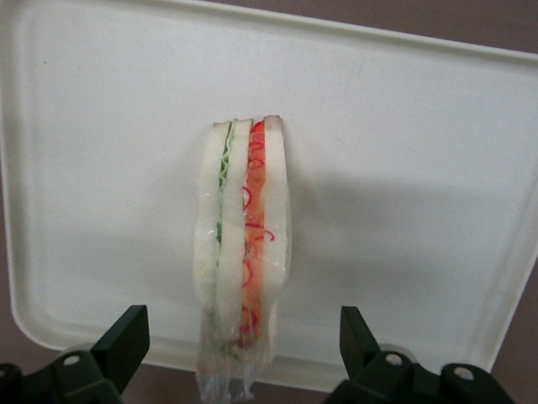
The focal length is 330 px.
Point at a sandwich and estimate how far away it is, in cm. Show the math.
Location: (243, 252)
Opposite edges: (192, 259), (290, 259)
Size in pixels = 290 - 192 = 98 px
Real size: about 5.0 cm
Depth = focal length * real size / size in pixels = 330 * 5.0 / 98 = 16.8 cm
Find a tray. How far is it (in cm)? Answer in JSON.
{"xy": [404, 167], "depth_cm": 22.5}
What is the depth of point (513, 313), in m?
0.25
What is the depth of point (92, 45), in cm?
21.2
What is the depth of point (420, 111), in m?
0.21
